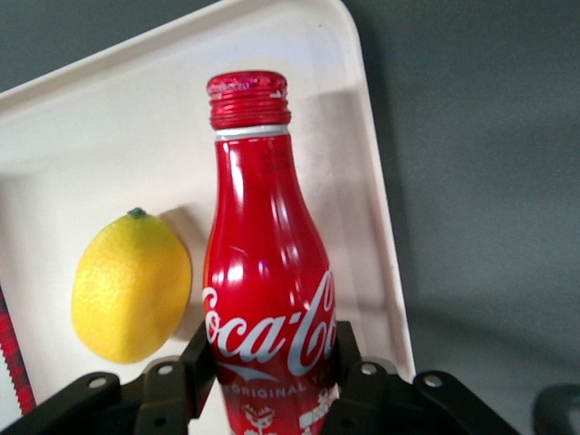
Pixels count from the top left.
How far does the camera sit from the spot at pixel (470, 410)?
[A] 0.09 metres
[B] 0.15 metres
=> [A]
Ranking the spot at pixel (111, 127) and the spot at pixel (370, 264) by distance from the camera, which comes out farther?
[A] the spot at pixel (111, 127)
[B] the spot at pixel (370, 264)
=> [A]
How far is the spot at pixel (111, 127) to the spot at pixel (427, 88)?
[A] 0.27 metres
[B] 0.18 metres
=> [B]
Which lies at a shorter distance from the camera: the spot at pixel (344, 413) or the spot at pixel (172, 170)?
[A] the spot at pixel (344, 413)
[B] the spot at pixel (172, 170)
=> [A]
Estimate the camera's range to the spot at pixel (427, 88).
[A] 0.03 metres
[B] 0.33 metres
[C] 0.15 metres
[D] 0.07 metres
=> [C]
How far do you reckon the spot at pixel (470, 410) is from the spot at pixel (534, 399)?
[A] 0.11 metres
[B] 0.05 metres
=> [A]
